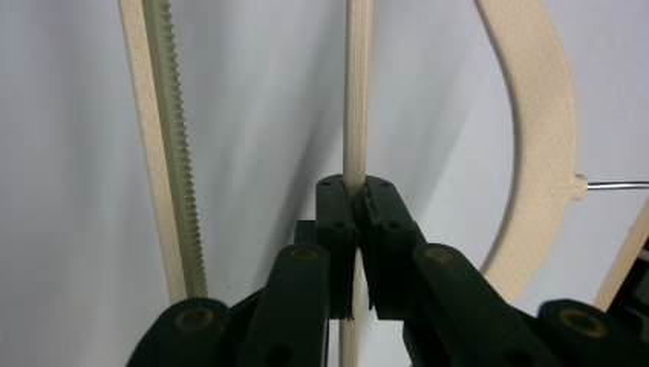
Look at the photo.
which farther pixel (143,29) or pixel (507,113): Pixel (507,113).
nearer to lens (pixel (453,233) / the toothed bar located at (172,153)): The toothed bar located at (172,153).
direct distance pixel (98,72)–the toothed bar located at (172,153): 3.0 inches.
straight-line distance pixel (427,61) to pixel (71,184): 7.0 inches.
